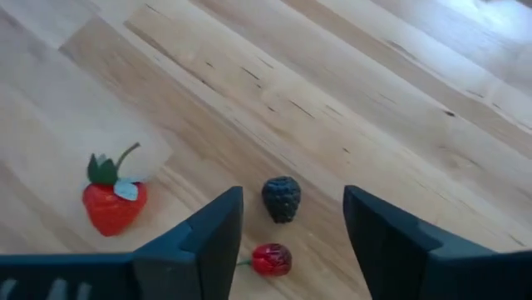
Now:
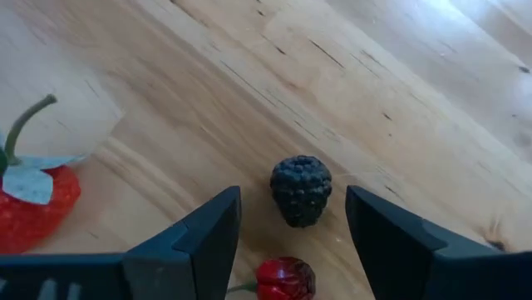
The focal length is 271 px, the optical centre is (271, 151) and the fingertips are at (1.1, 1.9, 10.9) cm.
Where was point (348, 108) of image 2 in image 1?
[318, 145]
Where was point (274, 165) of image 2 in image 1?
[264, 183]
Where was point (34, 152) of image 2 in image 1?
[125, 175]
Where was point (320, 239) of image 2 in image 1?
[296, 232]
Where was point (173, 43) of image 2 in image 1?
[203, 107]
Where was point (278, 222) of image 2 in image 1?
[267, 220]
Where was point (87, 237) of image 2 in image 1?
[148, 228]
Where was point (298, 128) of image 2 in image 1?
[282, 159]
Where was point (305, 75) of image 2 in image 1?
[287, 124]
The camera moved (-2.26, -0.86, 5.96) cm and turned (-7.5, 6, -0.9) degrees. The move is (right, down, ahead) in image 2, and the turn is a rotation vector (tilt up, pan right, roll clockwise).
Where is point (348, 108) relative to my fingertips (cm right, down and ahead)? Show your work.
Same point in image 1: (318, 145)
Lens distortion: small
Without the rotation = (318, 145) rotated by (7.5, -6, 0.9) degrees = (290, 110)
Shift in x = 290 - 348 = -58 px
Pixels from centre = 290 - 271 = 19 px
Depth = (focal length * move right - pixels from centre * move ahead) / shift = (271 * (-2.26) - 19 * 5.96) / (-58) = (-612.46 - 113.24) / (-58) = -725.7 / (-58) = 12.5 cm
Right of the camera = (x - centre x) * depth / focal length = (348 - 271) * 12.5 / 271 = 3.6 cm
Down from the camera = (y - centre y) * depth / focal length = (108 - 151) * 12.5 / 271 = -2.0 cm
From the fingertips = (right, down, depth) - fingertips = (3.6, -2.0, 12.5) - (1.1, 1.9, 10.9) = (2.5, -3.9, 1.6) cm
Would closing now pinch that exact spot? no
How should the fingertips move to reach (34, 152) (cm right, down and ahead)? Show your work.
Same point in image 1: (125, 175)
Lens distortion: small
Without the rotation = (125, 175) rotated by (7.5, -6, 0.9) degrees = (86, 137)
Shift in x = 86 - 34 = 52 px
Pixels from centre = 86 - 271 = -185 px
Depth = (focal length * move right - pixels from centre * move ahead) / shift = (271 * (-2.26) - (-185) * 5.96) / 52 = (-612.46 - (-1102.6)) / 52 = 490.14 / 52 = 9.4 cm
Right of the camera = (x - centre x) * depth / focal length = (34 - 271) * 9.4 / 271 = -8.2 cm
Down from the camera = (y - centre y) * depth / focal length = (152 - 151) * 9.4 / 271 = 0.0 cm
From the fingertips = (right, down, depth) - fingertips = (-8.2, 0.0, 9.4) - (1.1, 1.9, 10.9) = (-9.3, -1.9, -1.5) cm
Would closing now pinch that exact spot? no
